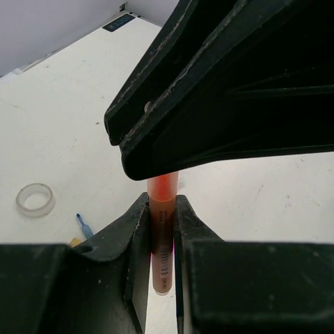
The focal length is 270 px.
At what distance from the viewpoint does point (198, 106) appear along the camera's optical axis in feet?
0.246

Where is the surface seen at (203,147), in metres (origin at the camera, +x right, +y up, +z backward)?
(0.012, 0.006, -0.088)

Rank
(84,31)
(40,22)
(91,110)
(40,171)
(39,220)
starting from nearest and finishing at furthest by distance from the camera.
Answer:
(39,220)
(40,171)
(91,110)
(40,22)
(84,31)

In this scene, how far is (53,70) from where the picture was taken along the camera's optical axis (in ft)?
1.980

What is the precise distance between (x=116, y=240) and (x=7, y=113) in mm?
534

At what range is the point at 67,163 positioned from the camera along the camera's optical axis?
46.9 cm

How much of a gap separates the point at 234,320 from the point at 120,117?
3.02 inches

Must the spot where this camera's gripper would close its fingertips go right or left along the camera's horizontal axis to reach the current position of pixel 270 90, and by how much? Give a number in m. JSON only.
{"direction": "right", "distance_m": 0.031}

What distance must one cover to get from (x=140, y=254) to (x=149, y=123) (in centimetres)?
4.6

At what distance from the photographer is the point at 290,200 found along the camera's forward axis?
1.555 feet

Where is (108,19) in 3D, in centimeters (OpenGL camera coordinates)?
(-16.5, 41.9, -78.1)

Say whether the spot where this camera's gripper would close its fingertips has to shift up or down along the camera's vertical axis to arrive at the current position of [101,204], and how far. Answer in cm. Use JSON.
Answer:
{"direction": "down", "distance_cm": 4.1}

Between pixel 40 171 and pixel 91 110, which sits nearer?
pixel 40 171

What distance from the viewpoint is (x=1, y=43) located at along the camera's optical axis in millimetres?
563

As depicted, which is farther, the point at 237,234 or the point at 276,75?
the point at 237,234

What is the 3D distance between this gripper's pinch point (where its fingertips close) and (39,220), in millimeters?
325

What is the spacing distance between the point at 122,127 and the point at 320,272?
7.7cm

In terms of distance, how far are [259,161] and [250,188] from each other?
6.9 centimetres

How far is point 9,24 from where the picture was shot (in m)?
0.556

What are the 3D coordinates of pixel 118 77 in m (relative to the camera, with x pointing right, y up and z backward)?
(-0.108, 0.200, -0.615)

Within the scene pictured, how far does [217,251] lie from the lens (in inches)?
1.32

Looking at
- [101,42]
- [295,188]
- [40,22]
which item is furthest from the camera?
[101,42]

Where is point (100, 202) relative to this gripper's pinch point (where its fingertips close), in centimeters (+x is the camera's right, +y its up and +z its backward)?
(-10.4, -3.8, -28.5)

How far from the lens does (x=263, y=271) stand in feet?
0.104

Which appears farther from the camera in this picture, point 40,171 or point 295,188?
point 295,188

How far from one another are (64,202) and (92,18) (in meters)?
0.559

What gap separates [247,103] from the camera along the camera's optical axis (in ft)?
0.260
